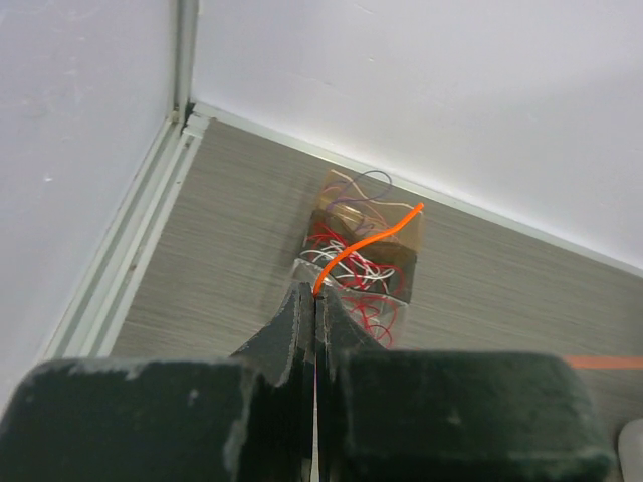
Operator: What's the depth of point 328,82 in this frame? Tell me briefly.
Robot: Approximately 58.3 centimeters.
Operator: Which has the larger distance to the camera, point 326,95 or point 540,57? Answer in a sentence.
Robot: Point 326,95 is farther.
Operator: Tell me whether point 339,85 is closer to the camera than point 175,295.
Robot: no
Operator: 94 centimeters: is point 222,158 farther than that from the camera?
Robot: no
Operator: Report the depth value at point 520,87. Tell me briefly.
Robot: Maybe 54.2 centimeters.
Operator: Kindly provide the distance between point 540,57 and point 339,85. Tell me briefly.
Robot: Roughly 26.8 centimeters.
